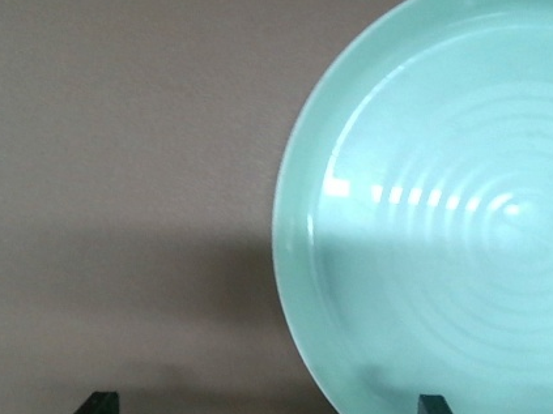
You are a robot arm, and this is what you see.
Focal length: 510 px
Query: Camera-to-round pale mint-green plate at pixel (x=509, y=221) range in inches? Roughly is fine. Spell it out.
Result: seven inches
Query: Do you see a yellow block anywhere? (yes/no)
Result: no
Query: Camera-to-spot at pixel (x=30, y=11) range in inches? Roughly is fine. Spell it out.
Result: eight inches
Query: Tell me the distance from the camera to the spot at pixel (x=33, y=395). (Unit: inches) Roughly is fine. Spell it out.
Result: eight inches
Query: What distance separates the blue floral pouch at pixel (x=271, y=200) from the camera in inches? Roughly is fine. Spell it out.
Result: no blue floral pouch in view
